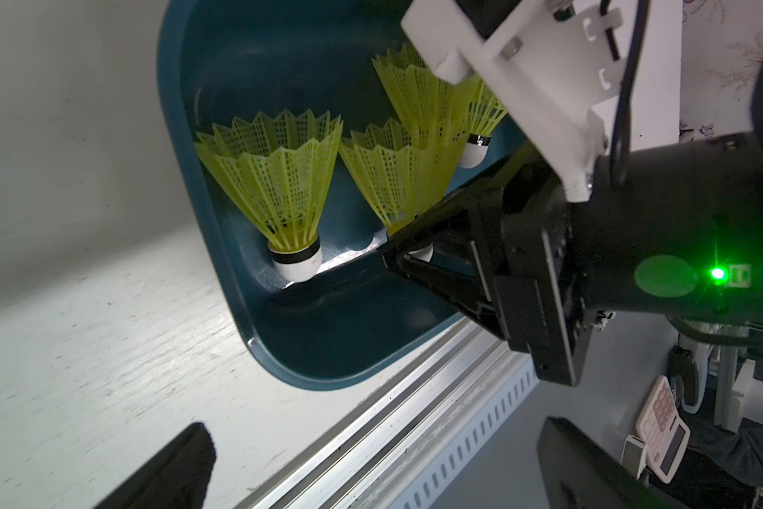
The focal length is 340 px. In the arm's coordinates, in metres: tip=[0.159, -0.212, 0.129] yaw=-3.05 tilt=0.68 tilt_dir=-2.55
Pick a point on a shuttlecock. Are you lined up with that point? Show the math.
Shuttlecock: pixel (394, 180)
Spot straight below the gripper: (265, 316)
Error right in the image ≈ 0.055 m
Error up in the image ≈ 0.066 m
Image right, in the arm's axes = (cos(yaw), sin(yaw)) = (cos(-3.05), sin(-3.05)) = (-0.996, -0.091)
Image up, in the arm's axes = (-sin(yaw), cos(yaw)) = (0.091, -0.996)
Move = error right · image right + error up · image up = 0.055 · (-0.996, -0.091) + 0.066 · (0.091, -0.996) = (-0.049, -0.071) m
Goal = tip + move = (0.159, -0.212) + (-0.049, -0.071) = (0.110, -0.283) m
Length of the move = √((-0.049)² + (-0.071)²) = 0.086 m
Lined up (within 0.02 m)? 0.086 ≥ 0.02, so no
